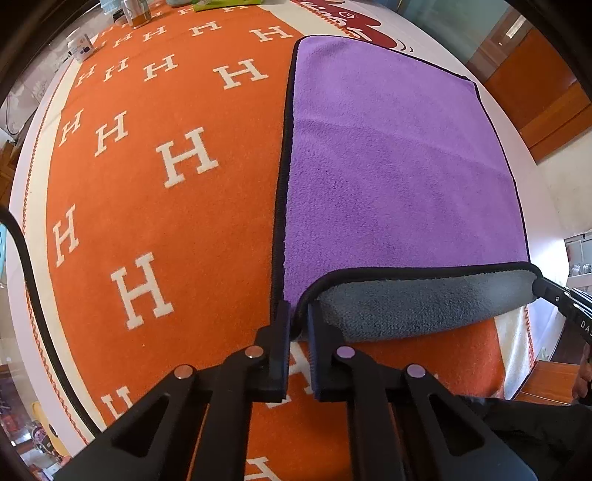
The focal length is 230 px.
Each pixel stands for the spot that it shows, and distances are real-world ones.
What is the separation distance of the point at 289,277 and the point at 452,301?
0.385 ft

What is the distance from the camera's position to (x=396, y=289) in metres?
0.130

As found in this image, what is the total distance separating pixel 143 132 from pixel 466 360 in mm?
360

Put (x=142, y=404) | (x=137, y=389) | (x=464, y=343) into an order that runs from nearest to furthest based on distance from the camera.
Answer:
(x=142, y=404) → (x=137, y=389) → (x=464, y=343)

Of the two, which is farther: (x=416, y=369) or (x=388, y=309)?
(x=388, y=309)

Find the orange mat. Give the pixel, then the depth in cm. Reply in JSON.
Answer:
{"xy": [148, 178], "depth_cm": 14.9}

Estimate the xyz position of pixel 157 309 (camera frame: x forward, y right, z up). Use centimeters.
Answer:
(13.3, -9.5, -4.1)

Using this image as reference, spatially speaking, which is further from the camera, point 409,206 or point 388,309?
point 409,206

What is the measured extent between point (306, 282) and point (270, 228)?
4.3 cm

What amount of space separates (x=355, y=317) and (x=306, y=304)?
3.1 centimetres

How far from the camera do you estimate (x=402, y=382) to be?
2.56 inches

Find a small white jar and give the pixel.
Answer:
(80, 46)

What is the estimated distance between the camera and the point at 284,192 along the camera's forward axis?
149 millimetres

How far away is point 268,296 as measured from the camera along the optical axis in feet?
0.463

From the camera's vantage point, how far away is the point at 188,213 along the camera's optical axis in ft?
0.481

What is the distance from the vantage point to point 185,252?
142 millimetres

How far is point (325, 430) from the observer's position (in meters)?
0.127

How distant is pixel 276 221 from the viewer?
14.6 centimetres

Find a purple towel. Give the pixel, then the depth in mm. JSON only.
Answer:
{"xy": [389, 167], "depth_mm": 159}

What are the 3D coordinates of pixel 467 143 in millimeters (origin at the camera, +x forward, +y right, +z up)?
(177, 192, 119)
